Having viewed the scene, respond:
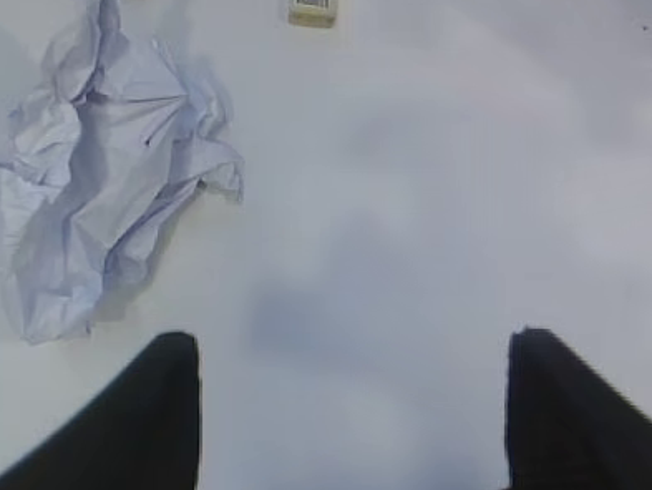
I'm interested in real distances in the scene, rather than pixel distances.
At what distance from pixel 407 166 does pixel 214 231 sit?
95mm

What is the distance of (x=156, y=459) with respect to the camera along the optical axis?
3.91 inches

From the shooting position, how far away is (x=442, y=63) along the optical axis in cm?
39.9

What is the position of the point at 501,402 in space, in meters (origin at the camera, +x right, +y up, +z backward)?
(0.074, -0.066, -0.351)

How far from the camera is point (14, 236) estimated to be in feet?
0.865

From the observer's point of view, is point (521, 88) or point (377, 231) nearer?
point (377, 231)

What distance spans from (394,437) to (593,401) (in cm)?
25.0

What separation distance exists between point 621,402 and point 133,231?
25.4cm

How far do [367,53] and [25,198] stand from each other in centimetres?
19.1

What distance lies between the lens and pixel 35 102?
0.267 metres

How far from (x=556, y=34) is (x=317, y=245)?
0.176 m

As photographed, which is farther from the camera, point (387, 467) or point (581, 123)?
point (581, 123)

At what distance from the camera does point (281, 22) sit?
0.390m

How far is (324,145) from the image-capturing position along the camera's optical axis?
374 mm

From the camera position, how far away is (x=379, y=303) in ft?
1.164

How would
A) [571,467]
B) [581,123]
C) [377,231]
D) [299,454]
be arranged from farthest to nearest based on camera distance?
1. [581,123]
2. [377,231]
3. [299,454]
4. [571,467]

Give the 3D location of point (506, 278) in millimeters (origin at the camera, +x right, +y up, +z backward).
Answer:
(82, -15, -369)

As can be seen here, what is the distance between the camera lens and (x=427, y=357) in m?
0.351

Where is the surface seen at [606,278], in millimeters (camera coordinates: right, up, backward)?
(129, -15, -378)

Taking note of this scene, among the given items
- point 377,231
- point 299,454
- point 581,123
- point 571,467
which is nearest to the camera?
point 571,467

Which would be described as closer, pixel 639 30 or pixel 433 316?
pixel 433 316

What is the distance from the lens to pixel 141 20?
0.378 metres

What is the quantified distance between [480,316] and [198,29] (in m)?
0.186
